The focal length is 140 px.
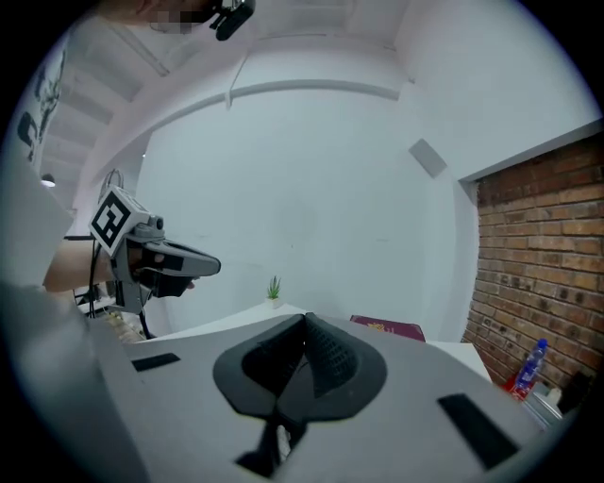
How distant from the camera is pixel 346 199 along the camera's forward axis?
786mm

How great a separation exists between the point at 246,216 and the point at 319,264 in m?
0.523

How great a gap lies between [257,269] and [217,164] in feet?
2.573

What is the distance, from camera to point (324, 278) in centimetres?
80.0

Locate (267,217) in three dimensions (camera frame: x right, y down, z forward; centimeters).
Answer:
(-20.7, -14.4, 82.2)

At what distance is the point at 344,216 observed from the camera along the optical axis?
0.788 metres

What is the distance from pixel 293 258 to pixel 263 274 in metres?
0.207

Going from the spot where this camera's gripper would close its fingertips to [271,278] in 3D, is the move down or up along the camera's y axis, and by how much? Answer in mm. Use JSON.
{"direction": "down", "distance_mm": 169}

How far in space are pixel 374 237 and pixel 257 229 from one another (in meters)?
0.691

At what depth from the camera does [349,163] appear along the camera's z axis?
2.564ft

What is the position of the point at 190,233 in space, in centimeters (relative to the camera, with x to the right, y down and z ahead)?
(-80.7, -5.9, 86.8)

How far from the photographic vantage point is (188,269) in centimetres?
15.8

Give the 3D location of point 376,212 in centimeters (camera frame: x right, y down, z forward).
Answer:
(43.1, -17.0, 77.4)

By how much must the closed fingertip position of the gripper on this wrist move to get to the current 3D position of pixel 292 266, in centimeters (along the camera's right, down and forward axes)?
(-5.4, 9.1, 70.7)

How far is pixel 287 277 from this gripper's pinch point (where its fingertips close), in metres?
0.732

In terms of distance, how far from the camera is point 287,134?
0.808 m

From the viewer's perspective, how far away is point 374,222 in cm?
77.5

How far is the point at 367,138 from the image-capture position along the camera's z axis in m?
0.770

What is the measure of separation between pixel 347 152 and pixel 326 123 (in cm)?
27.0

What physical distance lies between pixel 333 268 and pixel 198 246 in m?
0.909

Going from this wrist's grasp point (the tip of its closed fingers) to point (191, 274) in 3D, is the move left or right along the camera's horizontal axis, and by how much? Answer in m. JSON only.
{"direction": "left", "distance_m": 0.143}

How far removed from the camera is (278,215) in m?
0.816
